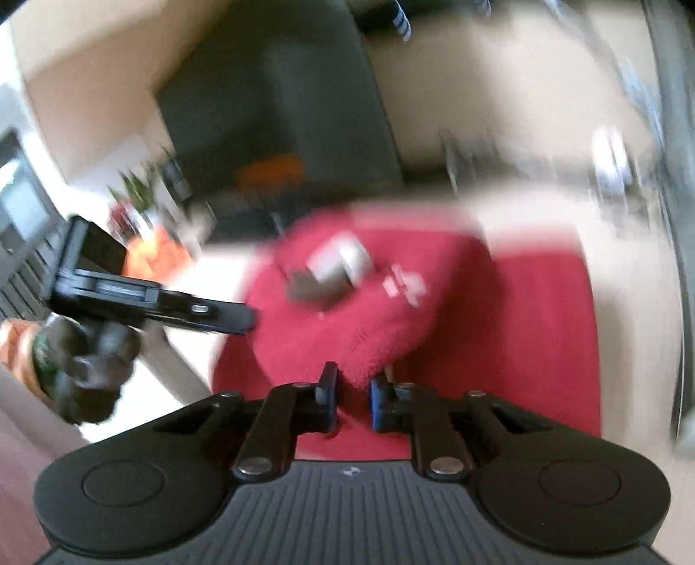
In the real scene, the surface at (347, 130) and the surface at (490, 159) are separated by 26 centimetres, point to point.
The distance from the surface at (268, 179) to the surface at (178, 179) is 59 centimetres.
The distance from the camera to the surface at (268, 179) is 62 centimetres.
